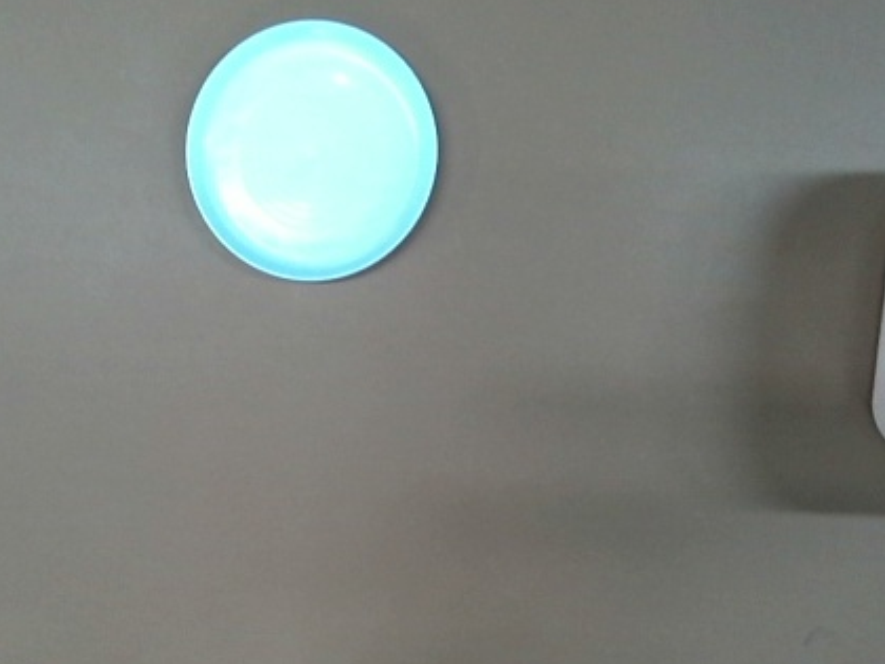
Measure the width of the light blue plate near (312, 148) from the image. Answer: roughly 186 mm
